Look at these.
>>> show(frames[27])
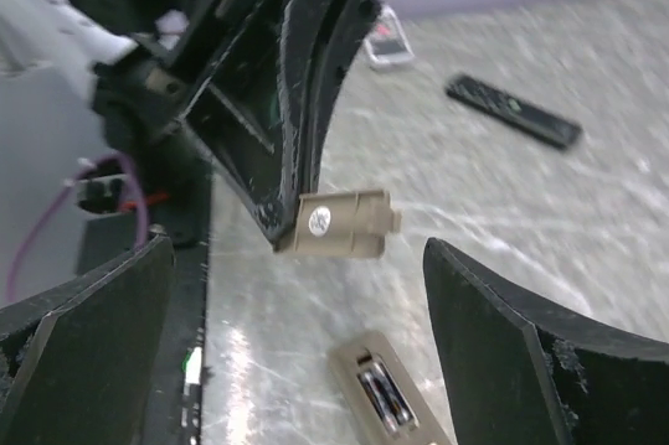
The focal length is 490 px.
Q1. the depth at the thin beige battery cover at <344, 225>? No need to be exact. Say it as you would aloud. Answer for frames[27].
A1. Seventeen centimetres

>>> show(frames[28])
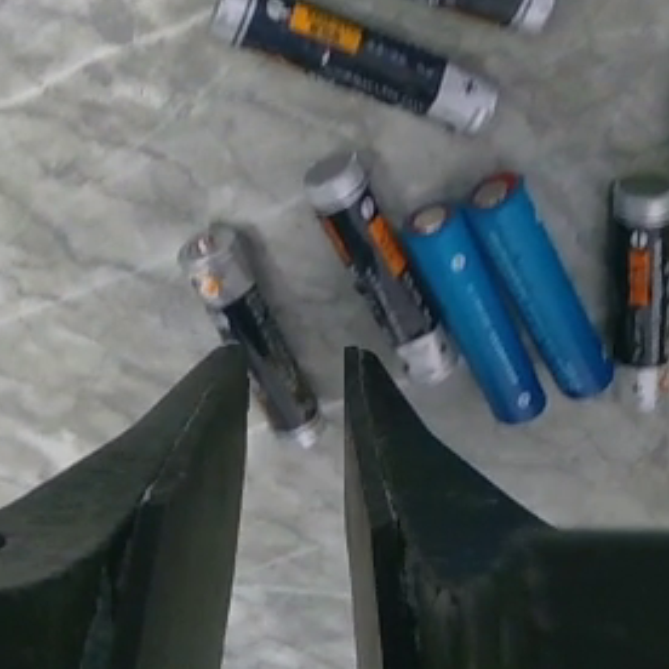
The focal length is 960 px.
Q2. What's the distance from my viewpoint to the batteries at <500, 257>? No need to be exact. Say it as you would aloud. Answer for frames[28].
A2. Fifteen centimetres

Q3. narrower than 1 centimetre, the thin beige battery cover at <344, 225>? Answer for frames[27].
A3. No

